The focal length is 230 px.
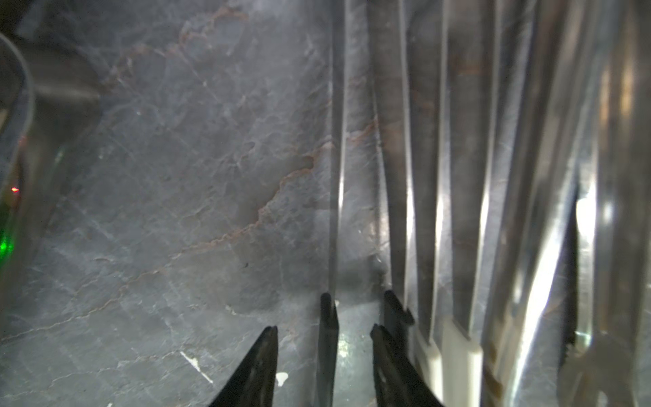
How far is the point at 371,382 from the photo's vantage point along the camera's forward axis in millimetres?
128

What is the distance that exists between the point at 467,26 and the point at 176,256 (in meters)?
0.13

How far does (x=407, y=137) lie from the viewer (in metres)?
0.08

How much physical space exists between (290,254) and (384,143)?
0.06 meters

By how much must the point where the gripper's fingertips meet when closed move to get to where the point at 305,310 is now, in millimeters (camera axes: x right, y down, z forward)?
(-9, -4, 13)

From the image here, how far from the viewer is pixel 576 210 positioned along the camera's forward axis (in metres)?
0.09

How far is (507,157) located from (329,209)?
0.07m

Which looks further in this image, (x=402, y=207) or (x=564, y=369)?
(x=564, y=369)

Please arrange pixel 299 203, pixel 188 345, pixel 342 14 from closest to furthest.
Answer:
pixel 342 14, pixel 299 203, pixel 188 345

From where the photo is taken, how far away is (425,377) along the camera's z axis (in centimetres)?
9.1

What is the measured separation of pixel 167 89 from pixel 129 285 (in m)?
0.08

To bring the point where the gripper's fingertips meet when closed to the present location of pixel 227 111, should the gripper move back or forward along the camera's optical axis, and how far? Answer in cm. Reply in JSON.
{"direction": "back", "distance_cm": 1.8}

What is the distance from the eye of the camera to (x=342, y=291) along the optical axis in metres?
0.10

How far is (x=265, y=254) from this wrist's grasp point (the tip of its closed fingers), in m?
0.04

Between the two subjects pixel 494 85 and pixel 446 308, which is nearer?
pixel 494 85

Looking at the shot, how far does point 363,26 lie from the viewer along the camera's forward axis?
0.230 ft

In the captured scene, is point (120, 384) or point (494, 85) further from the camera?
point (120, 384)

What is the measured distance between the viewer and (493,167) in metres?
0.09

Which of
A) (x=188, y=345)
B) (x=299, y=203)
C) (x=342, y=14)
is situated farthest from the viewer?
(x=188, y=345)

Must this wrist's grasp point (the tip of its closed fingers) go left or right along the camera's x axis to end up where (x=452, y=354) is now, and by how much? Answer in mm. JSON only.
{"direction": "right", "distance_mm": 53}

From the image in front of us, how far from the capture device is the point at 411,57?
0.07 metres

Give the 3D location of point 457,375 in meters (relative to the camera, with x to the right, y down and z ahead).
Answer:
(0.055, 0.065, 0.093)

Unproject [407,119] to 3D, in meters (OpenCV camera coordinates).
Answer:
(0.029, -0.028, 0.079)

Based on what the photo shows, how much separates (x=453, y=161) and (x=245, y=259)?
9.0 cm

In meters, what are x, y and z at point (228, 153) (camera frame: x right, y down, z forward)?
(-0.034, -0.018, 0.082)

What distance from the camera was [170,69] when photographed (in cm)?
7.3

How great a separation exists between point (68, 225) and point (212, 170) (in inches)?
2.44
